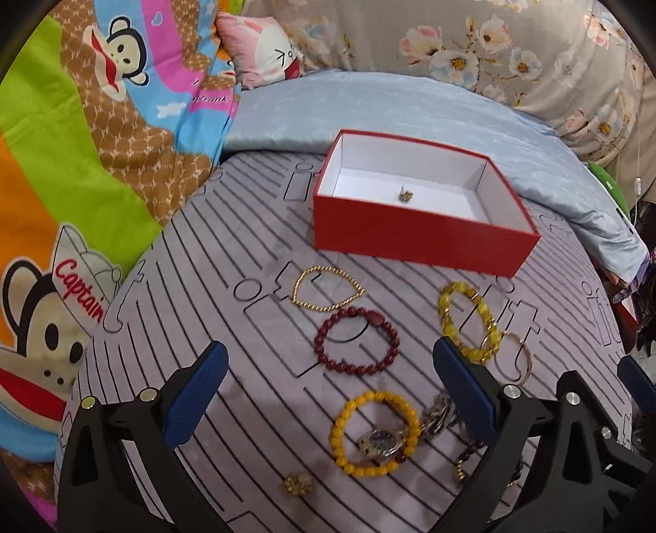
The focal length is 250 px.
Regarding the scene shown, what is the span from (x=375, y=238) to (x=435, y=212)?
6.0 centimetres

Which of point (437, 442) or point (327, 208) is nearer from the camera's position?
point (437, 442)

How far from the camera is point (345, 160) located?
35.4 centimetres

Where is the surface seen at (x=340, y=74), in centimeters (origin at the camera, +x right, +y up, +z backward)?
(4.9, 75.5, -78.3)

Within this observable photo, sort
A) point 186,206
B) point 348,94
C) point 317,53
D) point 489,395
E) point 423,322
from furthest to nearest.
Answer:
point 317,53
point 348,94
point 186,206
point 423,322
point 489,395

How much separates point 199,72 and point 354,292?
2.103 ft

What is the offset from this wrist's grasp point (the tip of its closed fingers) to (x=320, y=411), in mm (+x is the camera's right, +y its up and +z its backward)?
(-5, -67, -25)

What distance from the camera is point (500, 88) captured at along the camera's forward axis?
70.3 cm

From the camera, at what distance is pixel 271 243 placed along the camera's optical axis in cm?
25.9

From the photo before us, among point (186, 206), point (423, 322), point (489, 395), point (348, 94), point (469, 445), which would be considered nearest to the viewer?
point (489, 395)

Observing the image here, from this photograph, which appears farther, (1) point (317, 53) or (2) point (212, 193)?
(1) point (317, 53)

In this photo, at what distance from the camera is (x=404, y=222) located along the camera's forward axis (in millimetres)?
206

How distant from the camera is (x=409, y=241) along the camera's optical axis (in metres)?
0.221

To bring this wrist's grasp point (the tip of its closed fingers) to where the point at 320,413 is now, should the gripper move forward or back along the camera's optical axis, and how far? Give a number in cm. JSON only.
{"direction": "forward", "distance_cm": 2.4}

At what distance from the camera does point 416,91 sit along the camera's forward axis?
2.325 feet

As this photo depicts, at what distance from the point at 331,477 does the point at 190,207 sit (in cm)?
34.1

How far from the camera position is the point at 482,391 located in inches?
2.55

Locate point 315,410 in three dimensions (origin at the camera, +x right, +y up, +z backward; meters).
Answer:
(-0.009, -0.101, -0.157)

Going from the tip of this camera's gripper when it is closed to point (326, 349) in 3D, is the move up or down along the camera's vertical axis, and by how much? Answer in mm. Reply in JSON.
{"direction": "down", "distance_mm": 29}

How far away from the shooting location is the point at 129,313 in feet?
0.639

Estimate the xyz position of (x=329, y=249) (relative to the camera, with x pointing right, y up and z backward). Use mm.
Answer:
(1, 16, -250)

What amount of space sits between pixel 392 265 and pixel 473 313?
0.306ft

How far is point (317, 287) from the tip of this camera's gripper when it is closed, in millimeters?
95

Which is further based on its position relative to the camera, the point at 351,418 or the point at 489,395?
the point at 351,418

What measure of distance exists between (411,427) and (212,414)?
0.465 feet

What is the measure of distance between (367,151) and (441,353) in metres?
0.314

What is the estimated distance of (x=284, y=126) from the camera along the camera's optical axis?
39.8 cm
